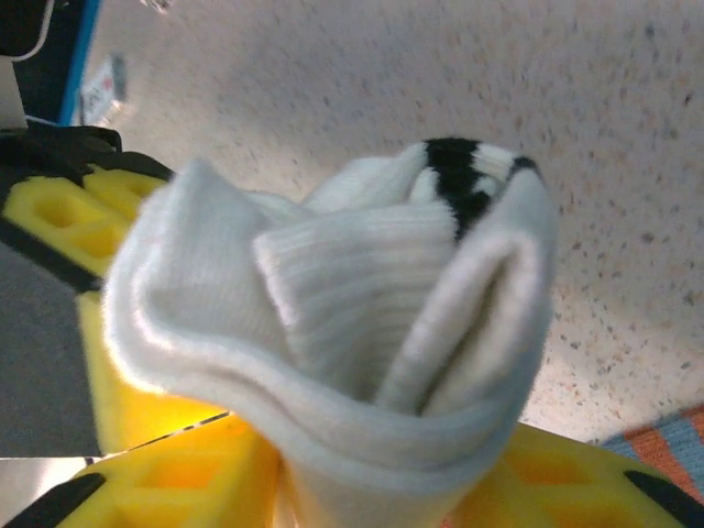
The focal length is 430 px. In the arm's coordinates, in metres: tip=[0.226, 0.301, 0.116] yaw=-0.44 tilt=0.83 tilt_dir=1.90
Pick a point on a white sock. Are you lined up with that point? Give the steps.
White sock: pixel (363, 298)
Going straight down, the gripper lands at: (515, 371)
Error right in the picture: about 0.023 m, ignoring height (the point only appears left of the landing spot because of the viewpoint)
Error up in the picture: about 0.027 m
Picture right, in the arm's axes = (cos(yaw), sin(yaw)) = (cos(-0.44), sin(-0.44)) = (0.905, -0.426)
Picture up, in the arm's axes = (-sin(yaw), cos(yaw)) = (0.426, 0.905)
Move = error right * picture right + error up * picture up = 0.023 * (0.905, -0.426) + 0.027 * (0.426, 0.905) = (0.032, 0.015) m
Goal = tip + move = (0.226, 0.301) + (0.032, 0.015) = (0.258, 0.316) m
Distance to move = sqrt(0.032^2 + 0.015^2) = 0.035 m
Lined up (within 0.02 m)? 0.035 >= 0.02, so no
